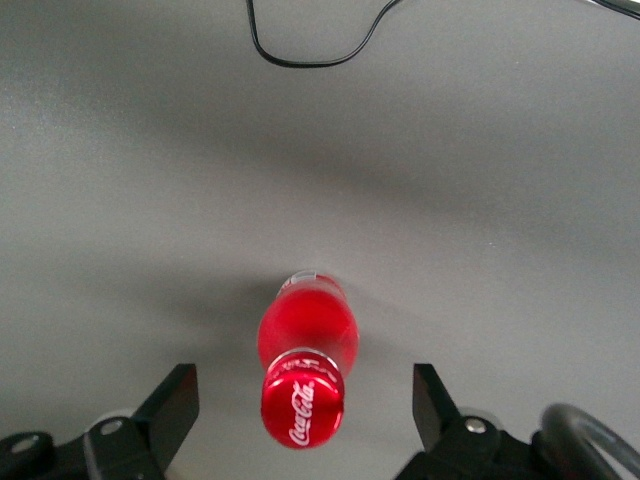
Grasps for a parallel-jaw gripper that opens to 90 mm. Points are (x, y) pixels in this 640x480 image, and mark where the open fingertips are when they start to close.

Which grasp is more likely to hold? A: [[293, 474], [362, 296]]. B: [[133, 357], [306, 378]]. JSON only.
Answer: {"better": "A", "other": "finger_hits_object"}

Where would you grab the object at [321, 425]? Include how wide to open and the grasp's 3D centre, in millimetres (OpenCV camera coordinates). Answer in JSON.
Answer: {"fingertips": [[237, 376], [363, 372]], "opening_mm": 50, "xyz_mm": [-9, 53, 152]}

